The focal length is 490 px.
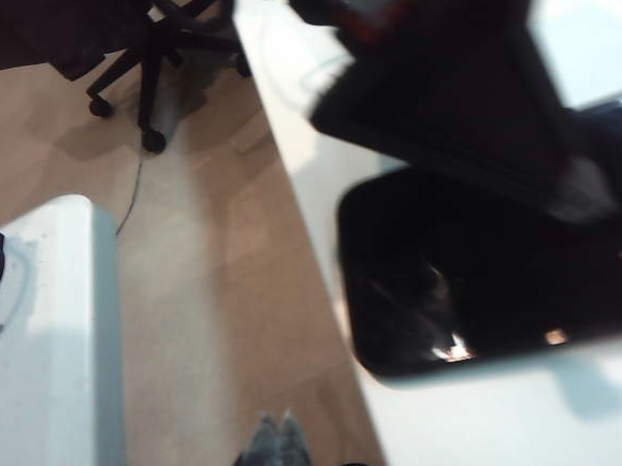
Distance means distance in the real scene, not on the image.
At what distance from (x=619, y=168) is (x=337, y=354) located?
0.85 meters

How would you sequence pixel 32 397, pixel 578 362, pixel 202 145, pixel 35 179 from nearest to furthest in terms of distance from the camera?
pixel 578 362, pixel 32 397, pixel 202 145, pixel 35 179

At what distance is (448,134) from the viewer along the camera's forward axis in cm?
11.2

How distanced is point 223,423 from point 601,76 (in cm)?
97.3

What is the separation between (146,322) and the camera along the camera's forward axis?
1215 mm

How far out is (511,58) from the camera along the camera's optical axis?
104mm

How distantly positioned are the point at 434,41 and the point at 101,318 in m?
0.22

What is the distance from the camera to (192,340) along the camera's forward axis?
112.9 centimetres

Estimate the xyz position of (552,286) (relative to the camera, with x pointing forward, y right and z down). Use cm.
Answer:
(15.5, 7.7, 1.7)

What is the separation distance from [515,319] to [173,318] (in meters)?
1.12

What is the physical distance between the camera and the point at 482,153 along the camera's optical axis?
0.12m

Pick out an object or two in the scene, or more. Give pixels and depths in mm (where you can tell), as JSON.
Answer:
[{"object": "phone", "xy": [488, 289], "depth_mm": 163}, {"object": "office chair", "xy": [155, 42]}]

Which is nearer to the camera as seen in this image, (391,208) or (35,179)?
(391,208)

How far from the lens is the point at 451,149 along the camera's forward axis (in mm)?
114

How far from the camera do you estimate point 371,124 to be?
0.360 ft

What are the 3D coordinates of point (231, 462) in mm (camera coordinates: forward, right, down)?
(956, -154, 446)

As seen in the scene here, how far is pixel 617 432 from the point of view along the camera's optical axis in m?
0.13

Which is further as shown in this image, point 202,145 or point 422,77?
point 202,145
